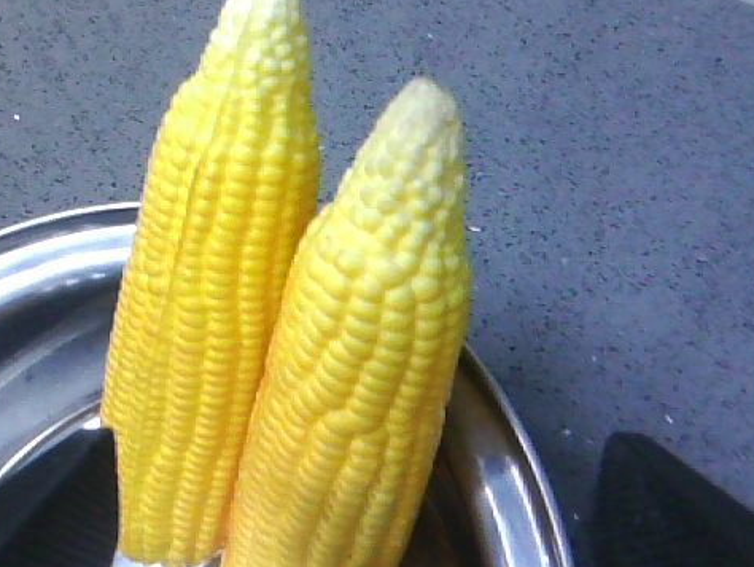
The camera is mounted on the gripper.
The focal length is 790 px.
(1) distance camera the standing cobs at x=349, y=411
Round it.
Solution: 0.17 m
